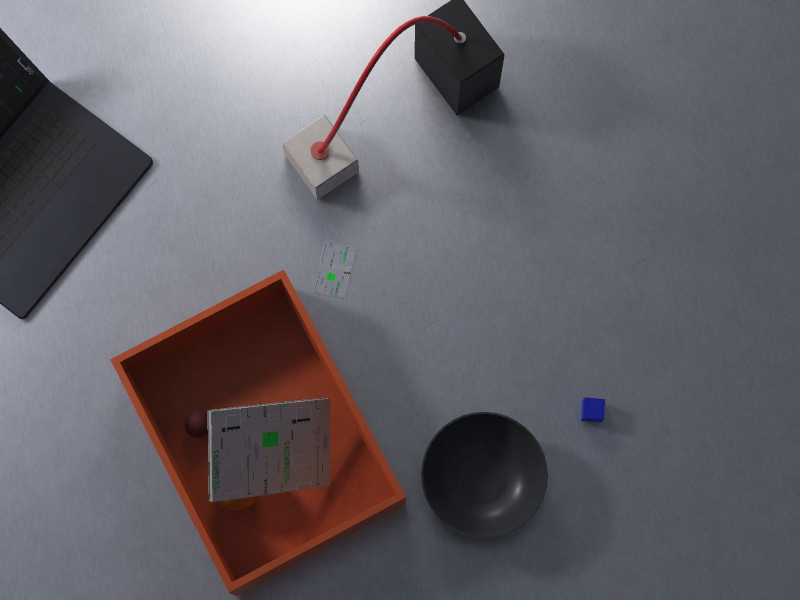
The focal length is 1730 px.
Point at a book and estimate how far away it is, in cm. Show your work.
Location: (268, 448)
Edge pixels: (264, 404), (274, 493)
Apparent span = √((274 − 264)² + (493 − 404)²) = 90 px
Actual span ≈ 14.0 cm
Depth = focal length × actual span ÷ apparent span = 1730 × 14.0 ÷ 90 = 269.1 cm
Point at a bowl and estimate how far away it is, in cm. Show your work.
Location: (484, 475)
Edge pixels: (421, 475), (547, 475)
Apparent span = 547 − 421 = 126 px
Actual span ≈ 19.5 cm
Depth = focal length × actual span ÷ apparent span = 1730 × 19.5 ÷ 126 = 267.7 cm
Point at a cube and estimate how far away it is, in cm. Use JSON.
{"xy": [593, 409], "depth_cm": 272.5}
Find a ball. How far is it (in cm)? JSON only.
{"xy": [197, 424], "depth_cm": 270.8}
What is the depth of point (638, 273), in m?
2.806
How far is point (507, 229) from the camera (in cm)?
282.2
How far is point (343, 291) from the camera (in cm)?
279.9
